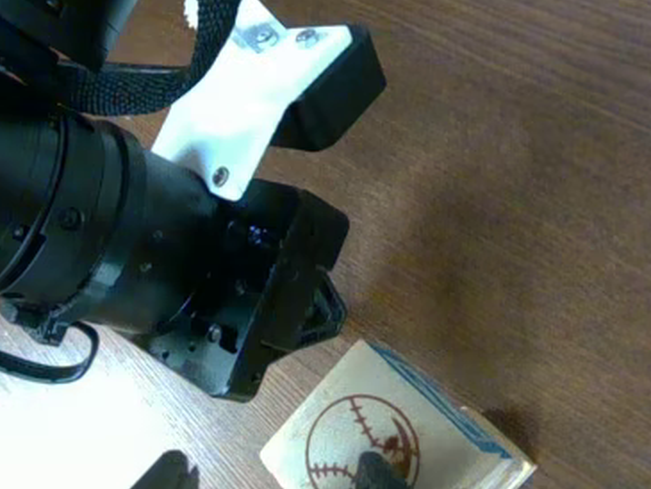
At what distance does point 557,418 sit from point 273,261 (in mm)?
133

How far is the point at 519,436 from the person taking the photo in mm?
228

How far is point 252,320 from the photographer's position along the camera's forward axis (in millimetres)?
166

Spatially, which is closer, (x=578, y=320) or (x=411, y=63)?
(x=578, y=320)

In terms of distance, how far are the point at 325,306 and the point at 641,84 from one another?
0.163 metres

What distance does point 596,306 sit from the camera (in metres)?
0.235

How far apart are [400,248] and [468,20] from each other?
0.411ft

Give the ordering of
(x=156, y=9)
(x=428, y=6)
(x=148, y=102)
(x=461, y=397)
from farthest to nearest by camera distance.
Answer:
(x=156, y=9), (x=428, y=6), (x=461, y=397), (x=148, y=102)

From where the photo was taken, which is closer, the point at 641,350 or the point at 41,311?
the point at 41,311

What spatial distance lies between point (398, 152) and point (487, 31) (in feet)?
0.244

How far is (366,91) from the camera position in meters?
0.211

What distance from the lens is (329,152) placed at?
0.312m

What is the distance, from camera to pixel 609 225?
9.59 inches

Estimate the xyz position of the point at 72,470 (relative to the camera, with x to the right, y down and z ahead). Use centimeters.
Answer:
(-14.0, 12.5, 30.3)

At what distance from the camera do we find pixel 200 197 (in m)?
0.180

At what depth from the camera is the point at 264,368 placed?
173 millimetres

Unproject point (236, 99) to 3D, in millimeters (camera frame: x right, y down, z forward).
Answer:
(-30, -48, 190)

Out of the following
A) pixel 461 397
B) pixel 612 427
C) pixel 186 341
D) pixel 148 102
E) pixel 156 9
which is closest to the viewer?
pixel 148 102

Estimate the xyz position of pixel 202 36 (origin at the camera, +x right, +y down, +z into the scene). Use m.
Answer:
(-0.030, -0.049, 0.138)

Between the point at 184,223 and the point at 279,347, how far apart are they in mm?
48

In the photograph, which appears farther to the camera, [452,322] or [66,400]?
[66,400]

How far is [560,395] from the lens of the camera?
228mm

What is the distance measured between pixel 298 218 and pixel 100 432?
0.683ft
